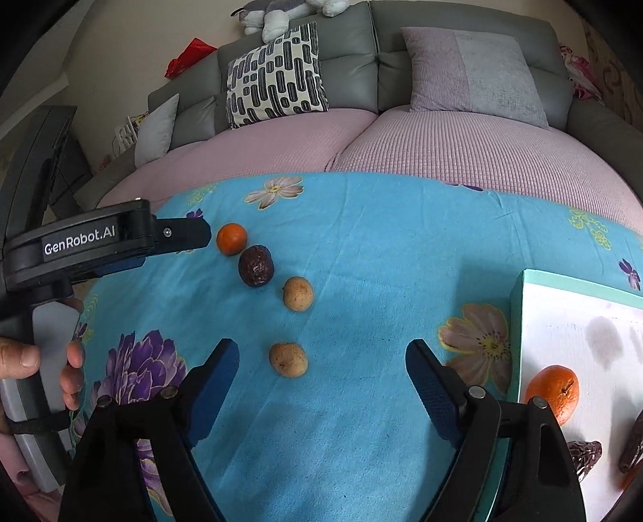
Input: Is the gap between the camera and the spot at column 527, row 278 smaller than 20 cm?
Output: Yep
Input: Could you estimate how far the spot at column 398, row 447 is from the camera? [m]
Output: 0.109 m
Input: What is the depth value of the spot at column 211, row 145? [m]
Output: 0.666 m
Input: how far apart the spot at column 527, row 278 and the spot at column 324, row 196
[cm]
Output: 22.8 cm
